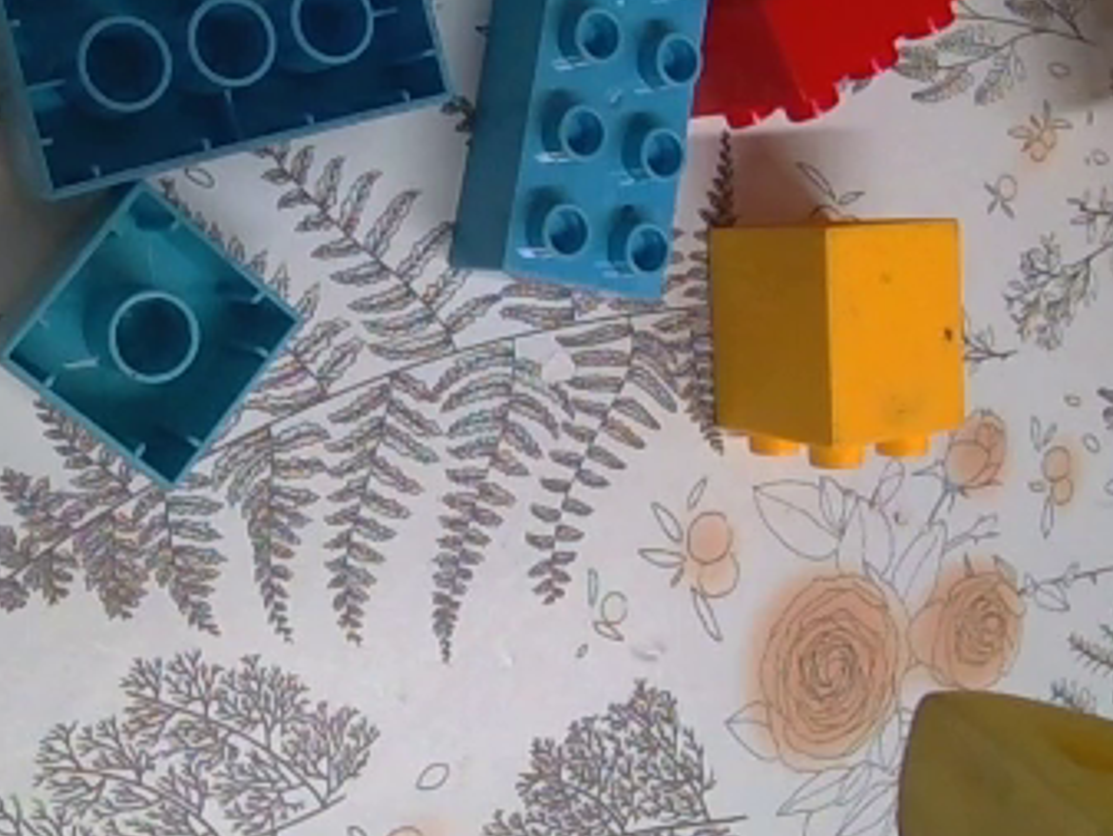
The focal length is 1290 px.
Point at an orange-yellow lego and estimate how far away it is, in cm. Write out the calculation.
Pixel: (837, 338)
Edges: (711, 340), (962, 340)
Size in the image = 962 - 711 = 251 px
True size ≈ 4.4 cm
Distance from the camera = focal length × true size / size in the image = 1290 × 4.4 / 251 = 22.6 cm
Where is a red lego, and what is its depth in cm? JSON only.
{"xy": [840, 8], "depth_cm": 21.8}
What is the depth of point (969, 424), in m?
0.276
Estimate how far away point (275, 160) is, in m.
0.210
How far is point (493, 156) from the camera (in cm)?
21.6
